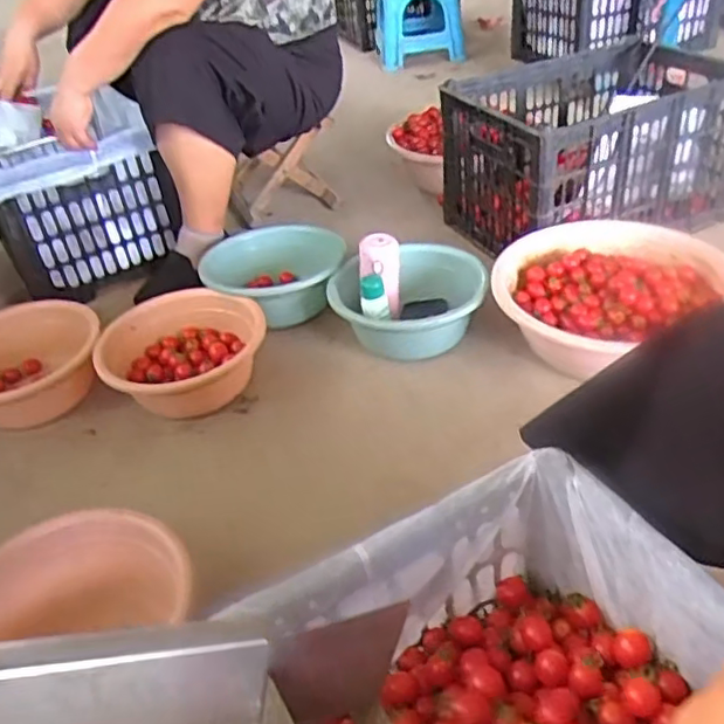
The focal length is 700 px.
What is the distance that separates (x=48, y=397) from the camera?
106.2 centimetres

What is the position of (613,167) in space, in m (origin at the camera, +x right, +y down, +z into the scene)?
(0.441, -0.341, 1.231)

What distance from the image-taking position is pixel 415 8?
246.4 centimetres

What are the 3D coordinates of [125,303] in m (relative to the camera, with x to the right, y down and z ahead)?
(-0.475, -0.118, 1.415)

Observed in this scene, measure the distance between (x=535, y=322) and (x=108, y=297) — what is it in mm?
834

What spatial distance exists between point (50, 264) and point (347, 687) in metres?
1.154

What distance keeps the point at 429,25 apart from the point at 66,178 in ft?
5.435

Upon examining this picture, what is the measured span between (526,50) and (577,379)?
4.561 ft

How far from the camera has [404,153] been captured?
1.565 m

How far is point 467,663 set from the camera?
1.769 ft

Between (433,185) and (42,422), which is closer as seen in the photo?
(42,422)

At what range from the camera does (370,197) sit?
58.55 inches

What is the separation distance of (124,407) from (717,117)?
3.778 feet

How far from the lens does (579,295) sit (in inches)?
42.97

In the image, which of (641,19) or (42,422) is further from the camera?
(641,19)

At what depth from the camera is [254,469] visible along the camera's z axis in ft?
3.276

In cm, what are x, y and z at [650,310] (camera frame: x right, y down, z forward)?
(43.3, -7.7, 104.9)

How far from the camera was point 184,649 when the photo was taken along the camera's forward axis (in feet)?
1.023

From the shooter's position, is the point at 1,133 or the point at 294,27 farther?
the point at 294,27

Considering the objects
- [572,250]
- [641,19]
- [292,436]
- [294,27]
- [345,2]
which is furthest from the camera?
[345,2]

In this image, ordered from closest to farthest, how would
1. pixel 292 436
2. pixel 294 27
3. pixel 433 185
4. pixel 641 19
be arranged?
pixel 292 436, pixel 294 27, pixel 433 185, pixel 641 19

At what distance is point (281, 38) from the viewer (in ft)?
4.519

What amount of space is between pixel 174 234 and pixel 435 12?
155.8 cm
